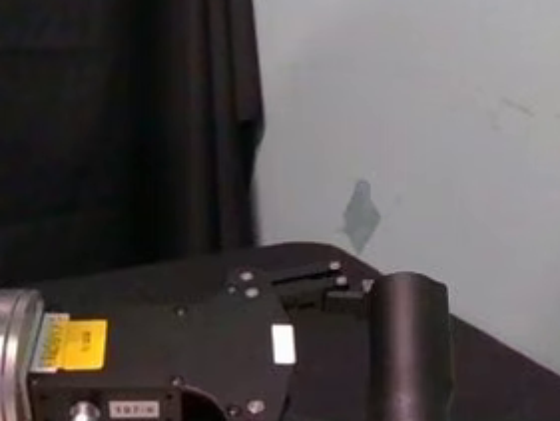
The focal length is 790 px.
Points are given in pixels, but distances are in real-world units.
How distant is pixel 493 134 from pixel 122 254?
494mm

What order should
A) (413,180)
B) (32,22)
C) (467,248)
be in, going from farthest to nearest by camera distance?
(32,22) → (413,180) → (467,248)

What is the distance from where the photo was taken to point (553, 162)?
1.722 feet

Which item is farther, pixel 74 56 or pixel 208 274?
pixel 74 56

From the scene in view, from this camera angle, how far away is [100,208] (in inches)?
35.18

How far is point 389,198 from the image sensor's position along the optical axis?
70.6cm

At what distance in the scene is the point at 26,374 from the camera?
0.940ft

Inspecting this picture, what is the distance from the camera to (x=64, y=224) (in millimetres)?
875

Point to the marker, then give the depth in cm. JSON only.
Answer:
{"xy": [407, 400], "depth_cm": 16.0}

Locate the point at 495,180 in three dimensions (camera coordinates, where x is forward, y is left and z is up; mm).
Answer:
(576, -162, 23)

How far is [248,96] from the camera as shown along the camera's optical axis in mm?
879

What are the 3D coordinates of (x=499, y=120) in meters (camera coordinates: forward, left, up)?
(0.568, -0.163, 0.067)

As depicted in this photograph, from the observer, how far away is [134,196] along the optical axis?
0.913 meters

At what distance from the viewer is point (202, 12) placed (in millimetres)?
838

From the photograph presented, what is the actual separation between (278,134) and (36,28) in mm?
264

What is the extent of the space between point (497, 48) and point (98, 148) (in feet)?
1.563

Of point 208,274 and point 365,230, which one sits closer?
point 208,274

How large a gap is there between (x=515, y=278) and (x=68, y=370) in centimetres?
38.0
